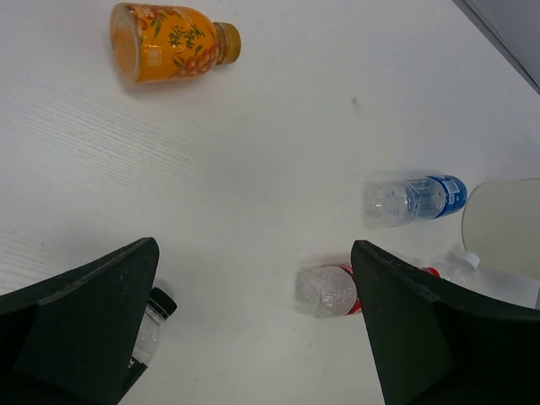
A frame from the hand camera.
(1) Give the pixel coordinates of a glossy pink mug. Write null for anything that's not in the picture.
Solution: null
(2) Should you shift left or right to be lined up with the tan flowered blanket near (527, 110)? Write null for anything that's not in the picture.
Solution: null
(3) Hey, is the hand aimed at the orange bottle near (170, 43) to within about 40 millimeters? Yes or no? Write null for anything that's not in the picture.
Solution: No.
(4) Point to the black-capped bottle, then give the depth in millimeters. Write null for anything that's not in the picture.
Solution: (153, 324), 315 millimeters
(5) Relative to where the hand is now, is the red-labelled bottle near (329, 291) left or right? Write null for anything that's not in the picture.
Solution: Right.
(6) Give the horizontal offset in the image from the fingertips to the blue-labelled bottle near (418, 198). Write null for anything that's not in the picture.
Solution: Right 219 millimeters.
